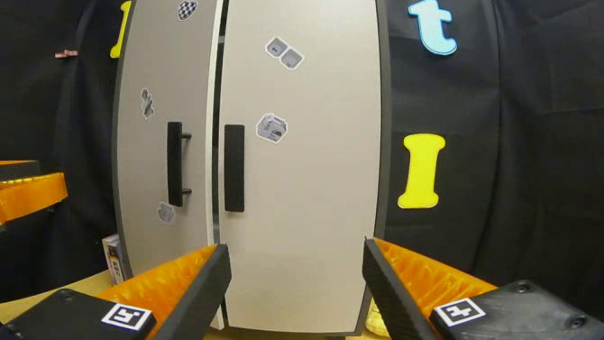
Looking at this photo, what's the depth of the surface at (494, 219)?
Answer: roughly 978 mm
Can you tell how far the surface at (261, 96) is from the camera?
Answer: roughly 418 mm
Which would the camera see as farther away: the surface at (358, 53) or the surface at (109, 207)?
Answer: the surface at (109, 207)
